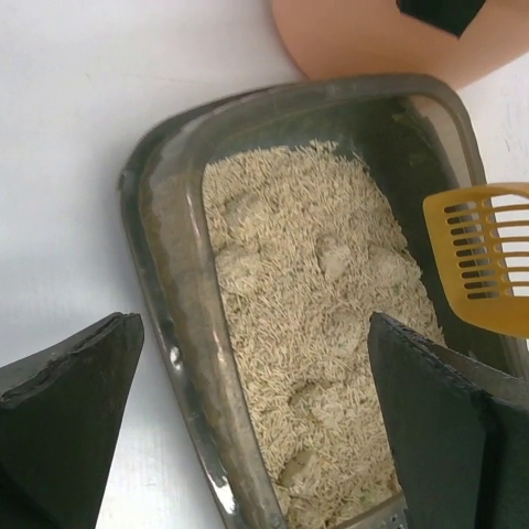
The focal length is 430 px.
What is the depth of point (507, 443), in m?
0.066
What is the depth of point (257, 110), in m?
0.229
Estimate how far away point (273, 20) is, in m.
0.375
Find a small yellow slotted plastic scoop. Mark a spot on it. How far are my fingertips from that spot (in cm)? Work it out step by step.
Where the fingertips would meet: pixel (250, 321), depth ≈ 14.9 cm
Small yellow slotted plastic scoop: pixel (500, 259), depth ≈ 28.1 cm
Ahead = object depth - fingertip depth = 28.1 - 14.9 = 13.2 cm
Right of the fingertips ≈ 16.4 cm
Down from the fingertips ≈ -2.4 cm
Total distance = sqrt(ahead^2 + right^2 + down^2) = sqrt(13.2^2 + 16.4^2 + (-2.4)^2) = 21.2 cm
